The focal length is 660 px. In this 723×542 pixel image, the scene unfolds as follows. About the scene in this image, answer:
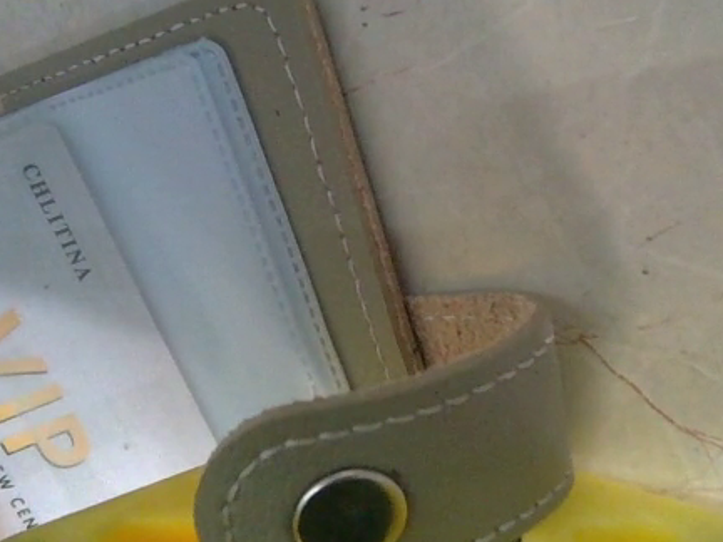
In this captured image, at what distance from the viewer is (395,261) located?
79 millimetres

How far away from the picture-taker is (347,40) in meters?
0.069

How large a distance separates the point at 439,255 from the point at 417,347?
0.52 inches

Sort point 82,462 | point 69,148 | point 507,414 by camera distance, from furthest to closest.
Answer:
point 82,462, point 69,148, point 507,414

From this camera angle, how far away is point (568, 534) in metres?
0.067

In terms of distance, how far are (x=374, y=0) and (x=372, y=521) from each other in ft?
0.167

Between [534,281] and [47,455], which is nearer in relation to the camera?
[534,281]

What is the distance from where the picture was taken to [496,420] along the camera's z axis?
0.207 ft

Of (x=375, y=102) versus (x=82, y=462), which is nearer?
(x=375, y=102)

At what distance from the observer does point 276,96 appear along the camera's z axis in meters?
0.073

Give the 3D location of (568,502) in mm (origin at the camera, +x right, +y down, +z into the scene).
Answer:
(23, 25, 73)

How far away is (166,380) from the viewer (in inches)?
3.88

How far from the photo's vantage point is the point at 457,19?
0.063 meters

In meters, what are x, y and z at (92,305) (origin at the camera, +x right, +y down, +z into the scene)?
(-0.039, 0.005, 0.096)

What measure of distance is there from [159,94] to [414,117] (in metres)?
0.031

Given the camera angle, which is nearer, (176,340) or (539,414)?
(539,414)

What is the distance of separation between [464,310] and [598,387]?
0.056ft

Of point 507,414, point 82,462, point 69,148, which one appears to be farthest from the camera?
point 82,462

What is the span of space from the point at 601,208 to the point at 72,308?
0.075 m

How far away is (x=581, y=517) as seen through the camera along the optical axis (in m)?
0.071

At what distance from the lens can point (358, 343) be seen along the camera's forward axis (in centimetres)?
8.2

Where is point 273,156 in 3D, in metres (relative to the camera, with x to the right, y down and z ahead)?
(-0.010, -0.013, 0.076)

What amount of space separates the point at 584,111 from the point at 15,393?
0.320ft
